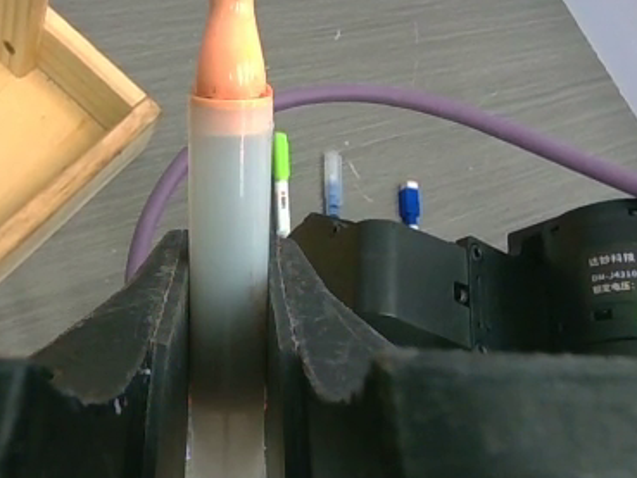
Input: I want to know how far point 214,92 is from the camera.
Output: 104 millimeters
Input: Which is the far one, point 558,280 or point 439,163?
Output: point 439,163
Input: Is it the case that point 149,368 is closer to the camera than point 536,209? Write 1 for yes and 0 for no.
Output: 1
Input: Report the depth value at point 99,176.
Output: 412 millimeters
Input: is the camera less than 200 millimeters away from point 54,264
Write 1 for yes and 0 for no.
Output: 0
Input: dist point 149,368 to point 54,264?
Output: 375 millimeters
Input: Point 536,209 and point 439,163: distance?
Output: 104 millimeters
